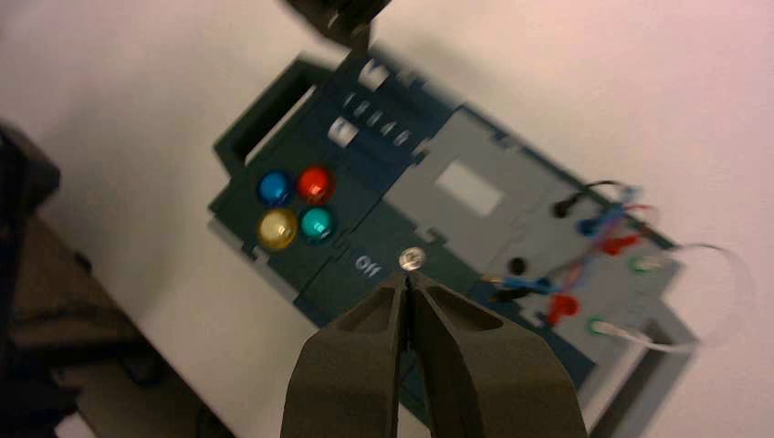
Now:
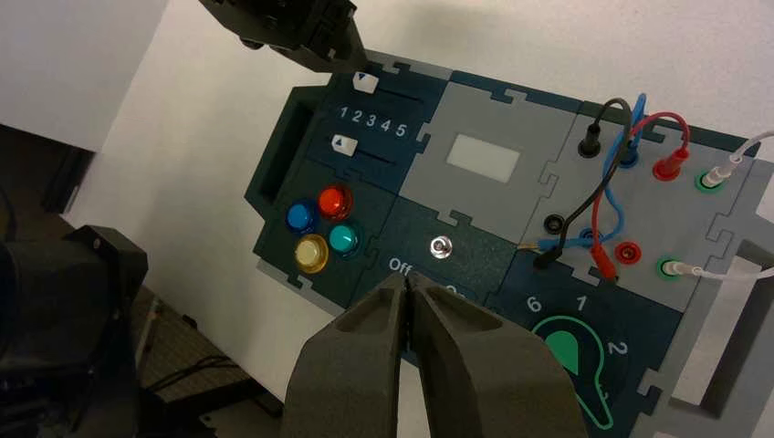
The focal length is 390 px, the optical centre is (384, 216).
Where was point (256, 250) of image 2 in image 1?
[212, 207]
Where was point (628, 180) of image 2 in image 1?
[583, 246]
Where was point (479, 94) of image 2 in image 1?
[479, 132]
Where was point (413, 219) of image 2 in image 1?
[391, 225]
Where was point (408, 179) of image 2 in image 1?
[396, 186]
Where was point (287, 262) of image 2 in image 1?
[247, 229]
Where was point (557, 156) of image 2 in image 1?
[531, 208]
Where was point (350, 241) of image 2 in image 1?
[322, 228]
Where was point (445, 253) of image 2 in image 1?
[416, 265]
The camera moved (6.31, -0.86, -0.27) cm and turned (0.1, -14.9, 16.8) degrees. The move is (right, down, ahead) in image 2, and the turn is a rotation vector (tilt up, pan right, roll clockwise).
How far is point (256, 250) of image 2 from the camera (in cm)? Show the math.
Match in image 1: (212, 207)
Lens distortion: small
Corrected for the turn = (212, 207) rotated by (-0.1, 14.9, -16.8) degrees = (326, 241)
Shift in x = 326 − 256 = 70 px
Pixels from centre = 326 − 384 = -58 px
Depth = (focal length × move right − pixels from centre × move ahead) ÷ shift = (390 × 6.31 − (-58) × (-0.27)) ÷ 70 = (2460.9 − 15.66) ÷ 70 = 2445.24 ÷ 70 = 34.9 cm
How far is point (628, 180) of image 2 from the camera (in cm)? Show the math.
Match in image 1: (583, 246)
Lens distortion: small
Corrected for the turn = (583, 246) rotated by (-0.1, 14.9, -16.8) degrees = (733, 165)
Shift in x = 733 − 628 = 105 px
Pixels from centre = 733 − 384 = 349 px
Depth = (focal length × move right − pixels from centre × move ahead) ÷ shift = (390 × 6.31 − 349 × (-0.27)) ÷ 105 = (2460.9 − (-94.23)) ÷ 105 = 2555.13 ÷ 105 = 24.3 cm
